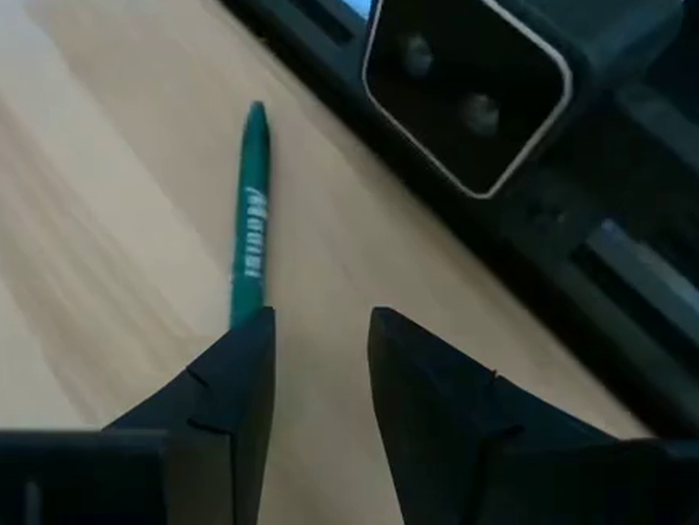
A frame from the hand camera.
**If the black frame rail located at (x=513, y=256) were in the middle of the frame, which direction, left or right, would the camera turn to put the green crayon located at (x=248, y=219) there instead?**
left

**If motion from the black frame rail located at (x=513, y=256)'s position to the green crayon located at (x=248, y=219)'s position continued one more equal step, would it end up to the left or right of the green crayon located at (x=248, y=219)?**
left

